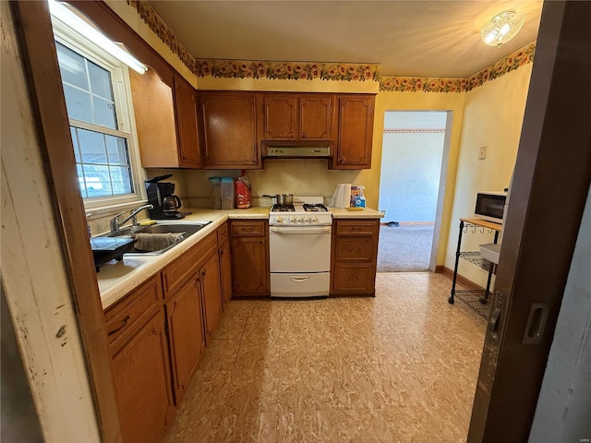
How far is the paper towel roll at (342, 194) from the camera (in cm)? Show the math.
Endpoints: (340, 183), (340, 208)
Actual size ≈ 28.1 cm
Size in the image = 208 - 183 = 25 px
Focal length ≈ 240 px
Distance from the camera = focal length · actual size / size in the image = 240 · 28.1 / 25 = 269.8 cm
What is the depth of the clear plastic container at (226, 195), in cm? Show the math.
Endpoints: (227, 176), (227, 209)
Actual size ≈ 35.4 cm
Size in the image = 209 - 176 = 33 px
Distance from the camera = focal length · actual size / size in the image = 240 · 35.4 / 33 = 257.5 cm
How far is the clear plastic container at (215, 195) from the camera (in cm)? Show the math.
Endpoints: (214, 176), (215, 209)
Actual size ≈ 36.1 cm
Size in the image = √((215 - 214)² + (209 - 176)²) = 33 px
Distance from the camera = focal length · actual size / size in the image = 240 · 36.1 / 33 = 262.5 cm
